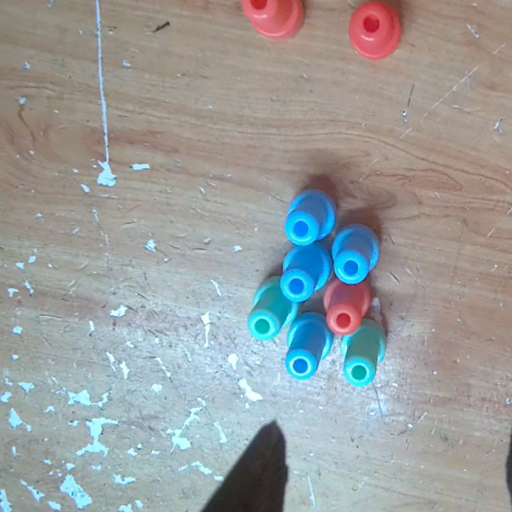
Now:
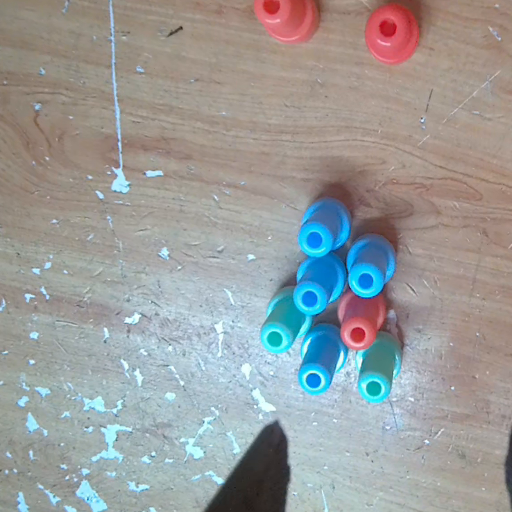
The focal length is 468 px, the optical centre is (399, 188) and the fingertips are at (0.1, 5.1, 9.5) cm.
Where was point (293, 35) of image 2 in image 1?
[279, 30]
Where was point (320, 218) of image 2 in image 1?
[305, 209]
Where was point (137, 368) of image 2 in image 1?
[123, 360]
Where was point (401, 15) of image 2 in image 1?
[384, 12]
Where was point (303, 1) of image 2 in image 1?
out of view
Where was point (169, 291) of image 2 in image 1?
[156, 283]
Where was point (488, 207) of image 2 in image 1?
[468, 197]
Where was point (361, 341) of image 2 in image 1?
[347, 326]
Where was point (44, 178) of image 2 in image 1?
[29, 172]
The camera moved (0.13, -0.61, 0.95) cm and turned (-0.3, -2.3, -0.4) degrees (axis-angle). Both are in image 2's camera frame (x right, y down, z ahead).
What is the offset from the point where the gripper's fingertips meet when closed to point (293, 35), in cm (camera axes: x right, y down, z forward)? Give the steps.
In image 1: (279, 30)
Lens distortion: small
With the camera's turn undone = (279, 30) rotated by (0.3, 2.3, 0.4) degrees = (300, 28)
Parallax in x = 300 - 293 = 7 px, too small to triangulate
Depth ≈ 22.5 cm
Right of the camera ≈ -5.1 cm
Down from the camera ≈ -6.9 cm
From the fingertips = (right, down, depth) - fingertips = (-5.1, -6.9, 22.5) - (0.1, 5.1, 9.5) = (-5.2, -12.0, 13.0) cm
Is that point where the fingertips would close? no
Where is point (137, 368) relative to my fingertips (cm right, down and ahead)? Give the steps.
In image 1: (123, 360)
Lens distortion: small
With the camera's turn undone = (123, 360) rotated by (0.3, 2.3, 0.4) degrees = (147, 352)
Parallax in y = 352 - 368 = -16 px
Pixels from centre = 352 - 188 = 164 px
Depth = (focal length * move down - pixels from centre * move ahead) / parallax = (468 * (-0.61) - 164 * 0.95) / (-16) = (-285.48 - 155.8) / (-16) = -441.28 / (-16) = 27.6 cm
Right of the camera ≈ -15.5 cm
Down from the camera ≈ 9.9 cm
From the fingertips = (right, down, depth) - fingertips = (-15.5, 9.9, 27.6) - (0.1, 5.1, 9.5) = (-15.6, 4.8, 18.1) cm
Is that point where the fingertips would close? no
